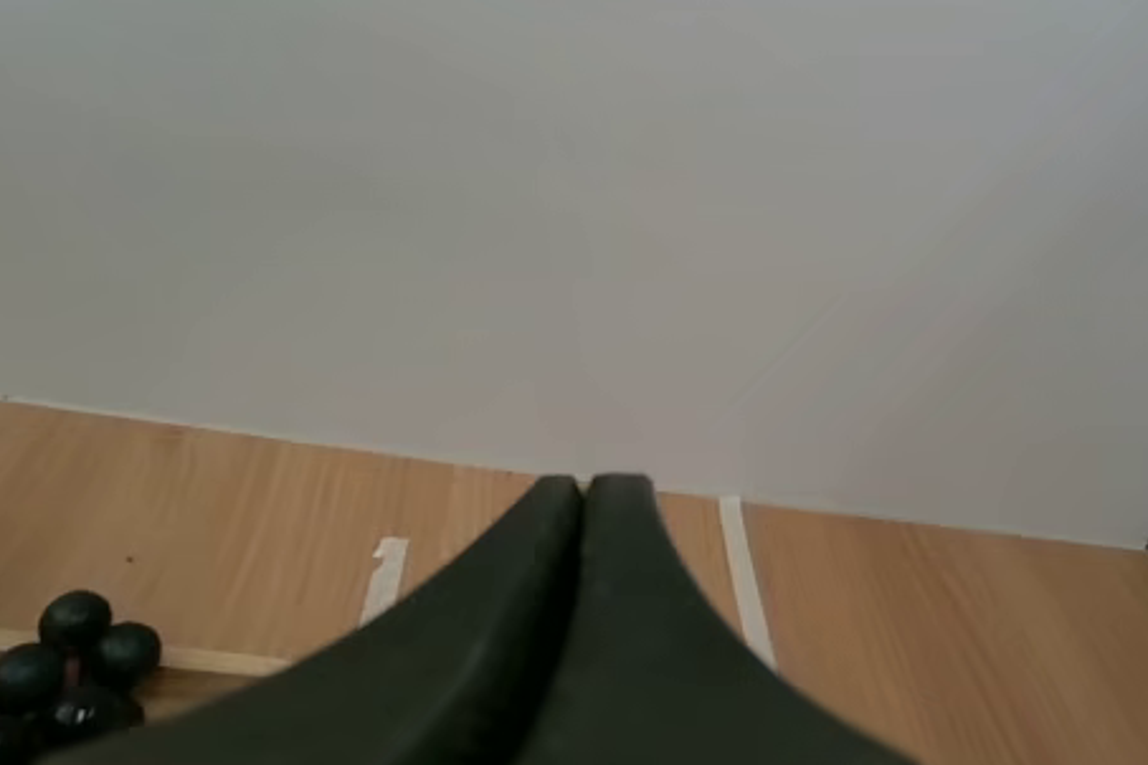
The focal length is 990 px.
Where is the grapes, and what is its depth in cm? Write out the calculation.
Pixel: (51, 659)
Endpoints: (22, 644), (22, 713)
Apparent span = 713 − 644 = 69 px
Real span ≈ 1.9 cm
Depth = focal length × real span / apparent span = 990 × 1.9 / 69 = 27.3 cm
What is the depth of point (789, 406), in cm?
50.3
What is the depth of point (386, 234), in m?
0.44
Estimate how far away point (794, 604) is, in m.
0.47
